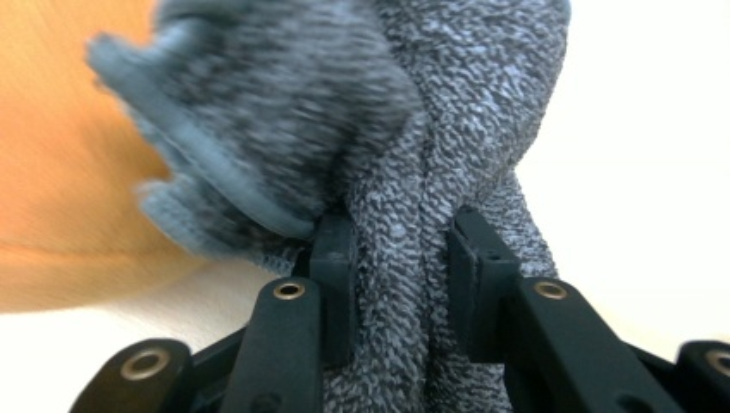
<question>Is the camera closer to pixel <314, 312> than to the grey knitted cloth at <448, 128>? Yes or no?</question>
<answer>yes</answer>
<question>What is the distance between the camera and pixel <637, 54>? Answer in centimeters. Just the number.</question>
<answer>20.6</answer>
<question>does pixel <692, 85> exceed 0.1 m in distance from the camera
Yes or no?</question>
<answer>yes</answer>
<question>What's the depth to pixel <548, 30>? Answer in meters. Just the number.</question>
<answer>0.085</answer>
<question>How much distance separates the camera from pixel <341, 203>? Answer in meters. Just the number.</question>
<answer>0.090</answer>
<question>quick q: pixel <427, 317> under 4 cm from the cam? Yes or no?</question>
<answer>no</answer>
